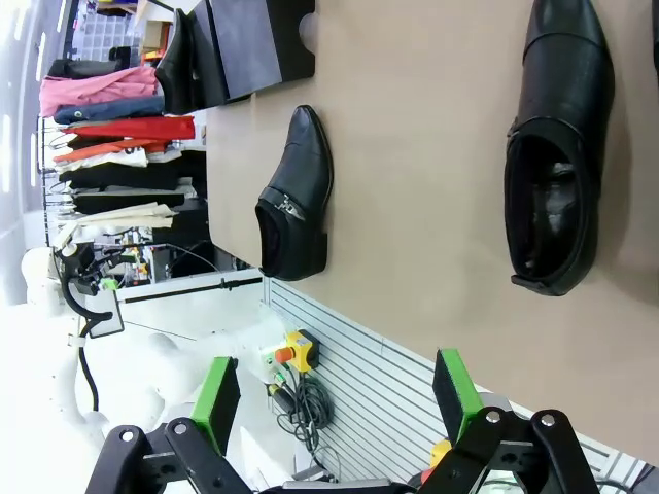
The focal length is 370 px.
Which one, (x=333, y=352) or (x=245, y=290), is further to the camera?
(x=245, y=290)

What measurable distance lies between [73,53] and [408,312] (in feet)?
27.589

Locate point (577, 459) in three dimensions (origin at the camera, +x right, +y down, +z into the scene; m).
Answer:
(0.064, 0.053, 0.071)

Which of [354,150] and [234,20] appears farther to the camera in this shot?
[234,20]

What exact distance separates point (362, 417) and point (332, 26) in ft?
2.610

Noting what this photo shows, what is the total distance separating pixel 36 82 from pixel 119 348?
681.1 cm

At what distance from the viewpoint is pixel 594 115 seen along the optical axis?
0.209 meters

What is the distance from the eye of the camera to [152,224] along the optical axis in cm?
192.9

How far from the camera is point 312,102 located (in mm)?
572

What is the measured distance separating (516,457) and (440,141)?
36.4 centimetres

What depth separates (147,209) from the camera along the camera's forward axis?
74.38 inches

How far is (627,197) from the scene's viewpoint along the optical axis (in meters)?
0.239

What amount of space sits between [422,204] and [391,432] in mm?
535

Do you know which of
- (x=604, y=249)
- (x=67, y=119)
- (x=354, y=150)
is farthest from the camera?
(x=67, y=119)

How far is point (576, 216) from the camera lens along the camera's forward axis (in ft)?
0.789

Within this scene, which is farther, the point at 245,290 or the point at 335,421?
the point at 245,290

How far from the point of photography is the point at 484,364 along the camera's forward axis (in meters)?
0.381

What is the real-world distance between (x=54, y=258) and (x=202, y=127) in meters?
1.596

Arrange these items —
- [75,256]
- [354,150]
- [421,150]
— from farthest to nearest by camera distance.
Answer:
[75,256]
[354,150]
[421,150]

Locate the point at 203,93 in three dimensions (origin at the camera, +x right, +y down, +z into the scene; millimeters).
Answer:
(-295, -372, 782)

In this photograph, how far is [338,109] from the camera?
0.525 m

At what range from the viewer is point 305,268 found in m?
0.575

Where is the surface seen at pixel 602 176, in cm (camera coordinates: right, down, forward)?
(23.2, -6.5, 25.4)
